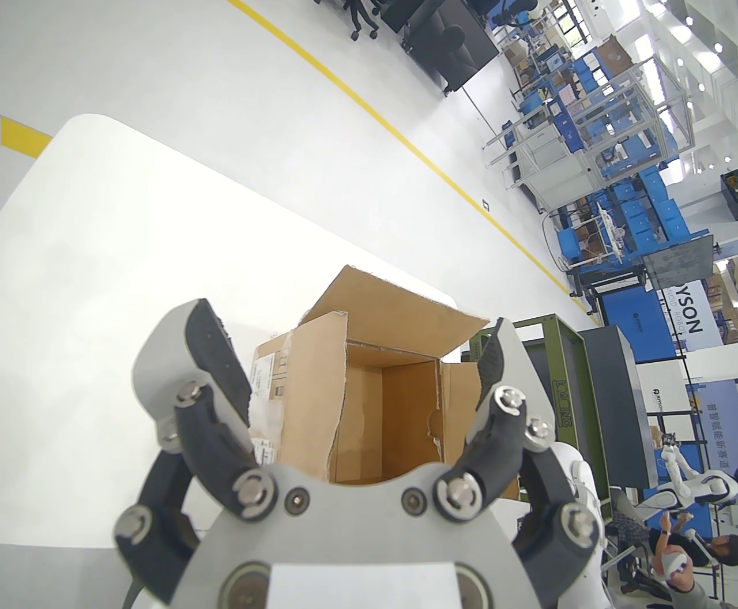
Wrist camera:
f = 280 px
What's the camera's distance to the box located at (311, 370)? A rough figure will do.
Roughly 0.3m.
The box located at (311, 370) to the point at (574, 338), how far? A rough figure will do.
Roughly 1.3m.
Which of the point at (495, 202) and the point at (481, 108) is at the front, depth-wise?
The point at (495, 202).
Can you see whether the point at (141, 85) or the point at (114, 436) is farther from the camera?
The point at (141, 85).
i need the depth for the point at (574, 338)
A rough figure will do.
Roughly 1.2m.
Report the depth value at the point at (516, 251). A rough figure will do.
Roughly 3.2m.
